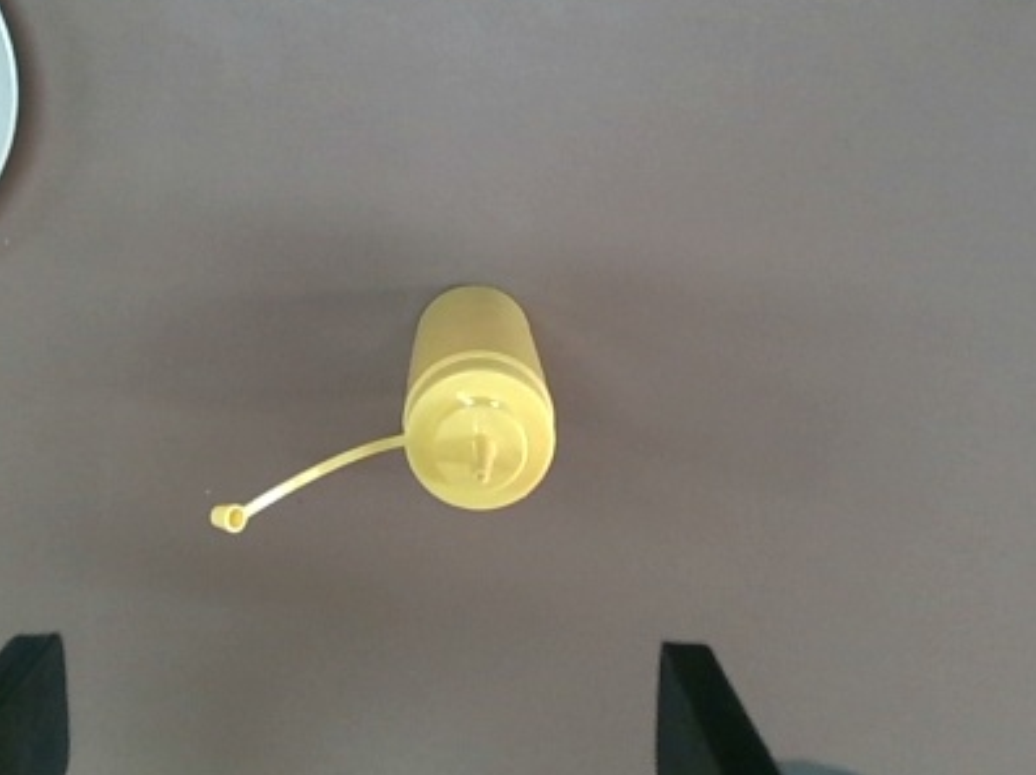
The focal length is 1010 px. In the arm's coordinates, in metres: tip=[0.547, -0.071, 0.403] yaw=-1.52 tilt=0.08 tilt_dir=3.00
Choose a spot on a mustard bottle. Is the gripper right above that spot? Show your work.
Mustard bottle: at (476, 400)
Going straight down, the gripper lands at: (420, 268)
Gap right in the image ≈ 0.025 m
Gap up in the image ≈ -0.027 m
Image right, in the arm's axes = (cos(yaw), sin(yaw)) = (cos(-1.52), sin(-1.52)) = (0.051, -0.999)
Image up, in the arm's axes = (-sin(yaw), cos(yaw)) = (0.999, 0.051)
Move = gap right × image right + gap up × image up = 0.025 × (0.051, -0.999) + (-0.027) × (0.999, 0.051) = (-0.026, -0.026) m
Goal = tip + move = (0.547, -0.071) + (-0.026, -0.026) = (0.521, -0.097) m
Distance to move = √((-0.026)² + (-0.026)²) = 0.037 m
Lined up (within 0.02 m)? 0.037 ≥ 0.02, so no
